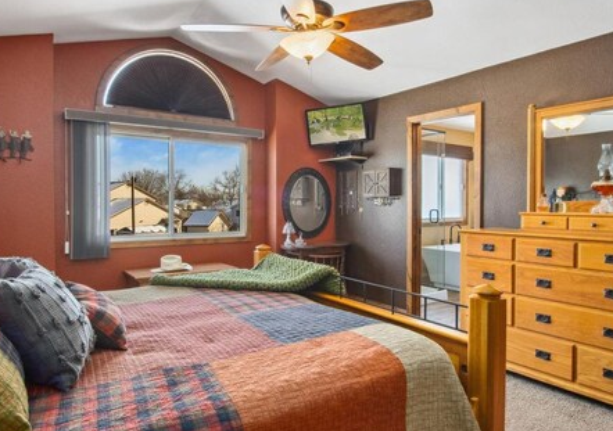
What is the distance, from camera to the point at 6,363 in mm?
1121

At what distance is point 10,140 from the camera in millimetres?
3404

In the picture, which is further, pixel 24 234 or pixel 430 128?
pixel 430 128

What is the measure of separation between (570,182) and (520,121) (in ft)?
2.08

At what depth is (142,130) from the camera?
422 centimetres

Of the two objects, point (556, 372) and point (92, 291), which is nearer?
point (92, 291)

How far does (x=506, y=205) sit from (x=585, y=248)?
0.97 m

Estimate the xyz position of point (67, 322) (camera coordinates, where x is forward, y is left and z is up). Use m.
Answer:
(1.38, 0.77, -0.34)

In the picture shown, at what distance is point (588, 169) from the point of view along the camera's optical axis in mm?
2986

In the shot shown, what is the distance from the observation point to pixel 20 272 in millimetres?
1768

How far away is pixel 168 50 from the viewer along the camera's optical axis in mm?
4305

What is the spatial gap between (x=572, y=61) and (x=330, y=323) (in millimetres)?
2697

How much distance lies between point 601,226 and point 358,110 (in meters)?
2.74

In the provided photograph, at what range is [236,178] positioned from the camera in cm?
481

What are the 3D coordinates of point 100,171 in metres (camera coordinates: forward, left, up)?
(3.95, 1.88, 0.40)

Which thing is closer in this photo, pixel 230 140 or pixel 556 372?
pixel 556 372

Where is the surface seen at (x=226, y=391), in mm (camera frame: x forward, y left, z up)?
(1178, 221, -489)

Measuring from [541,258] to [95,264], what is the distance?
12.1 feet

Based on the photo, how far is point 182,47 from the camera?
4379 millimetres

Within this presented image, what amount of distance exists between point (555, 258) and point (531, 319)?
0.44 metres

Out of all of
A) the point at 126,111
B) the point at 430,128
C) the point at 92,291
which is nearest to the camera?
the point at 92,291

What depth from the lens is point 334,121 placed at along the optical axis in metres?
4.86

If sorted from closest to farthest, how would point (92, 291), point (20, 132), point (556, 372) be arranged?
point (92, 291), point (556, 372), point (20, 132)
